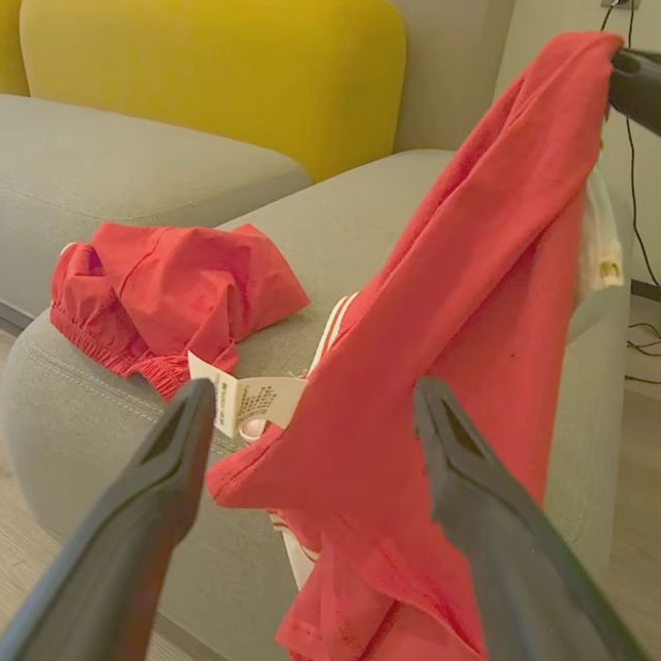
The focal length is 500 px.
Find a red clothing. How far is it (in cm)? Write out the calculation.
Pixel: (164, 290)
Edge pixels: (108, 223), (235, 363)
Size in the image = √((235 − 108)² + (363 − 223)²) = 189 px
Physical size ≈ 15.0 cm
Depth = focal length × physical size / size in the image = 500 × 15.0 / 189 = 39.7 cm
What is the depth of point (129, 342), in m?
0.40
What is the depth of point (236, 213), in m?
0.89
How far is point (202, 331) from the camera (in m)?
0.38
